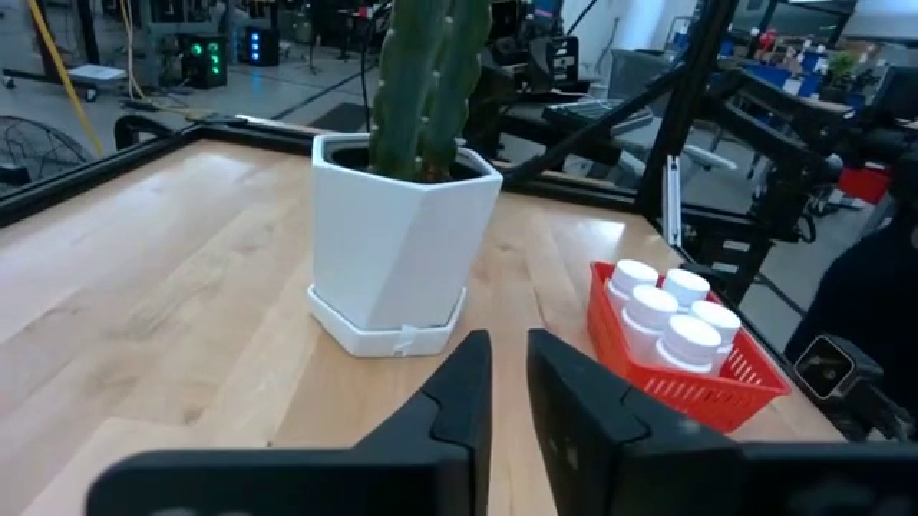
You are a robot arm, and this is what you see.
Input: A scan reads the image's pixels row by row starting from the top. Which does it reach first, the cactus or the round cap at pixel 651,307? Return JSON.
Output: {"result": "the cactus"}
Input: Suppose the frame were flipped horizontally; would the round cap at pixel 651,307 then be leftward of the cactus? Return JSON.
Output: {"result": "yes"}
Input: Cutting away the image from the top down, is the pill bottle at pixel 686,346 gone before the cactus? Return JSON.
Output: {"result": "no"}
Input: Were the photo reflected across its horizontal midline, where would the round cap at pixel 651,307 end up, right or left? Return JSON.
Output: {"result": "right"}
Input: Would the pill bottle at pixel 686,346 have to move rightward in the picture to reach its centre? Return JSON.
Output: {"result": "no"}
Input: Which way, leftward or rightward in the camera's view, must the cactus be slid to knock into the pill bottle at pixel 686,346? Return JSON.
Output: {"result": "rightward"}
